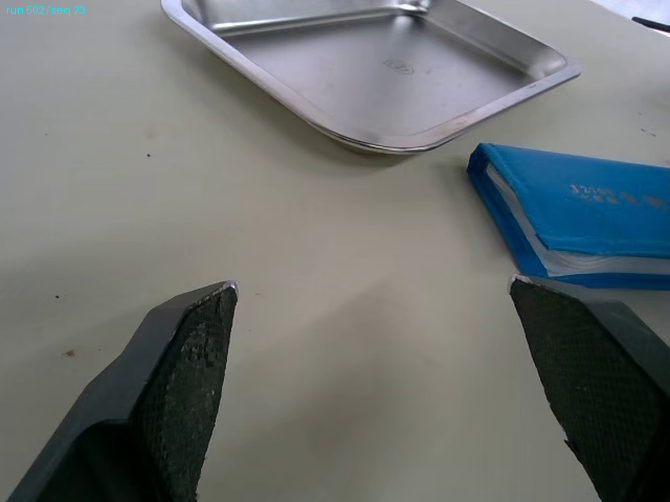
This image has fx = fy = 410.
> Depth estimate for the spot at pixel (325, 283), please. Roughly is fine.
16 centimetres.
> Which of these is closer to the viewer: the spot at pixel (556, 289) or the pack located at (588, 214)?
The spot at pixel (556, 289).
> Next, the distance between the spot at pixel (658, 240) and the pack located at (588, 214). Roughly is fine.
4 centimetres.
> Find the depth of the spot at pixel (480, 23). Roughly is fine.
41 centimetres.
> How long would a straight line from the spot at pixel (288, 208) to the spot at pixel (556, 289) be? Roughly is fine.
12 centimetres.
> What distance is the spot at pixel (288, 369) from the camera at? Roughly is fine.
13 centimetres.
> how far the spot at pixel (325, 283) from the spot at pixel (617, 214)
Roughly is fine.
15 centimetres.
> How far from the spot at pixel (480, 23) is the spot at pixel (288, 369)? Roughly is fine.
42 centimetres.
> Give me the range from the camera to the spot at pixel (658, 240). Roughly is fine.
20 centimetres.
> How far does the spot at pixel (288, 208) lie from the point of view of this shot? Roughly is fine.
19 centimetres.
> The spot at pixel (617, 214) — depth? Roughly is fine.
20 centimetres.
